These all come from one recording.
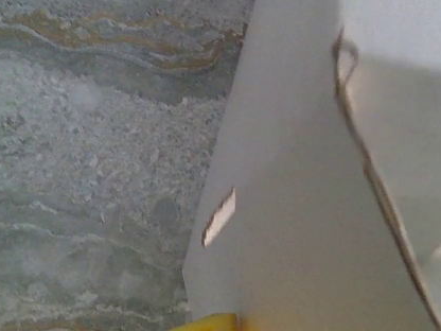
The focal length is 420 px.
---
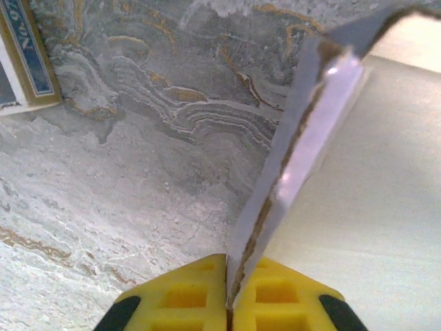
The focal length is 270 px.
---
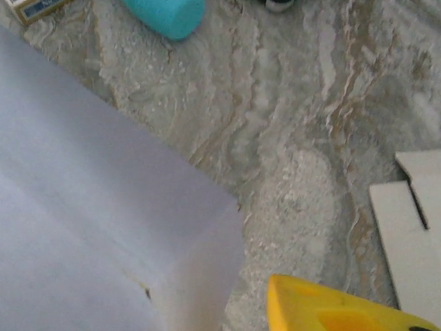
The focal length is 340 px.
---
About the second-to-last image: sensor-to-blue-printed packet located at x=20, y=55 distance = 4 inches
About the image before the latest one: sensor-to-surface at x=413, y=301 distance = 5 inches
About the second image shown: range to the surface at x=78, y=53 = 4 inches
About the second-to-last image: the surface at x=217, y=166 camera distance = 5 inches
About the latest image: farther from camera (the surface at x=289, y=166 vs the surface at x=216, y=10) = The surface at x=216, y=10
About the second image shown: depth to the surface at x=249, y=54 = 4 inches
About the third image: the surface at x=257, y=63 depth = 10 inches
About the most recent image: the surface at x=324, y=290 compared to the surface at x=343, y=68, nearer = The surface at x=324, y=290
